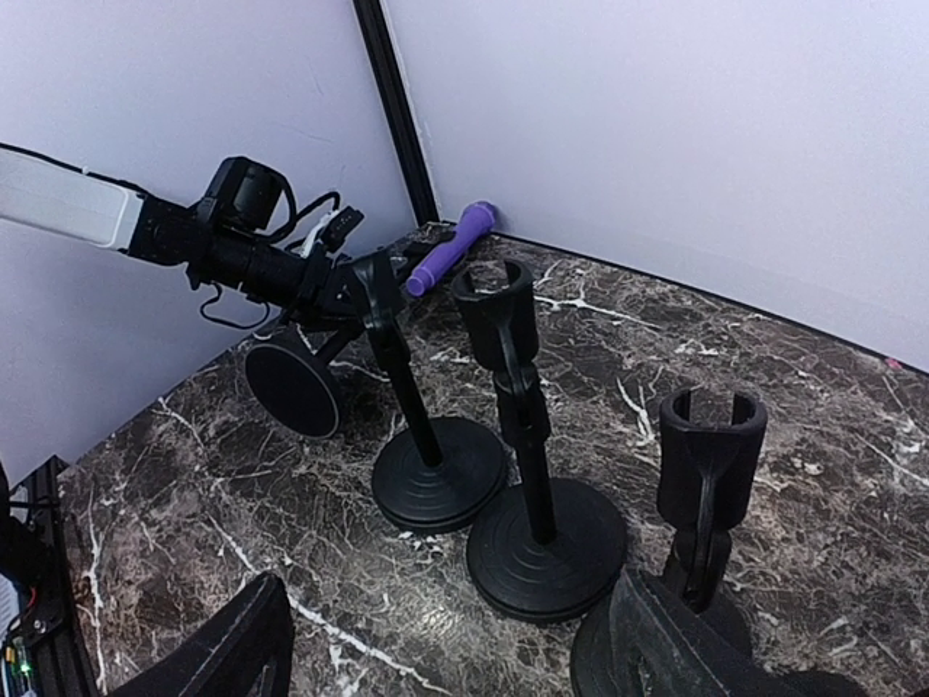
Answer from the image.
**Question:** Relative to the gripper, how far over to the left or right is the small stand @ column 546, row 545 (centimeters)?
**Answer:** 6.2 to the right

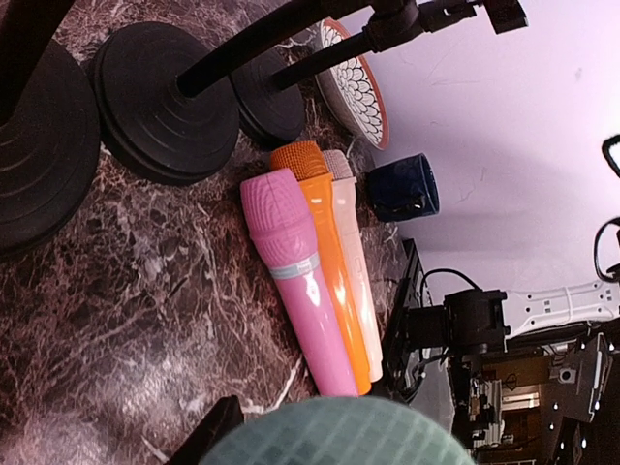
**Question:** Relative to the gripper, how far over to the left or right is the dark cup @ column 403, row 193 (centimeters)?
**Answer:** 13.0 to the right

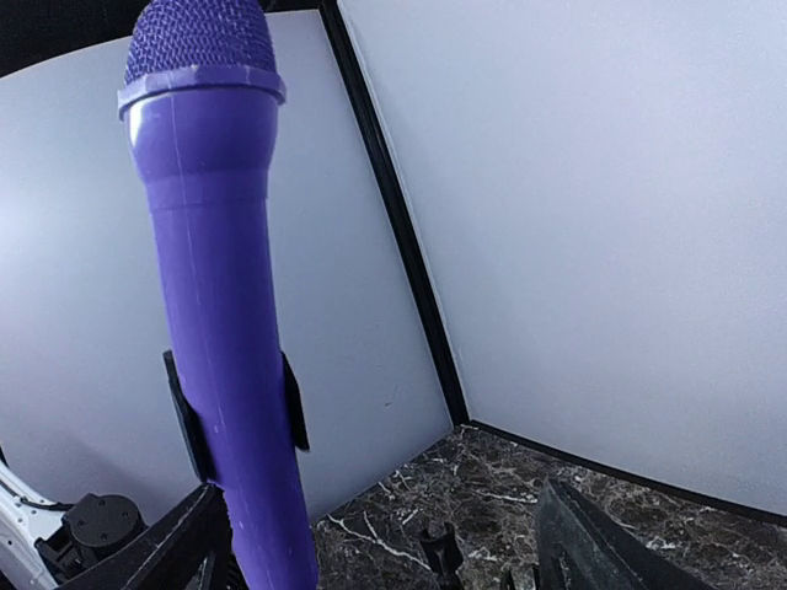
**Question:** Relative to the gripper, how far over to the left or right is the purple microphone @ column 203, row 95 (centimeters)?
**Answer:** 4.2 to the left

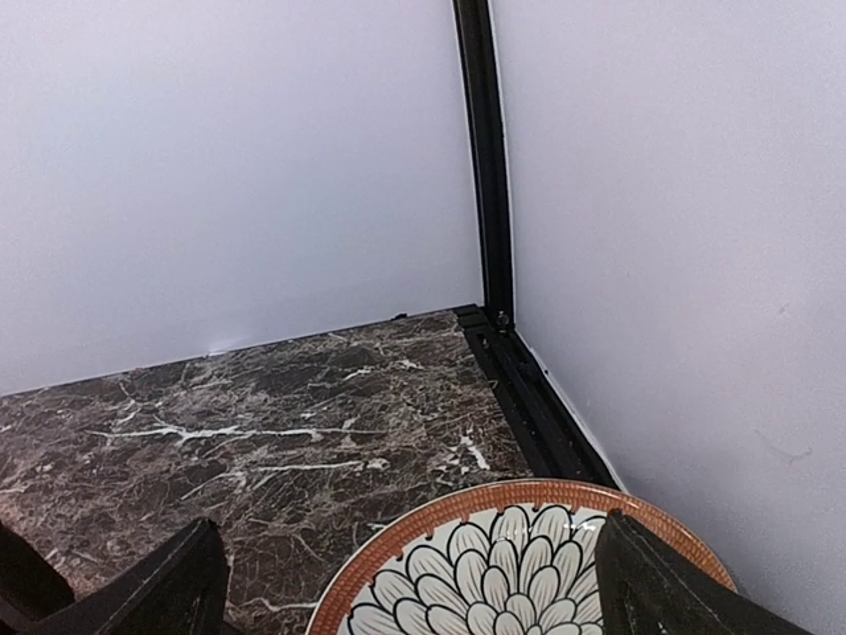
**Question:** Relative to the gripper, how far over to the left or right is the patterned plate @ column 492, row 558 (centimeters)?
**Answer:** 4.4 to the right

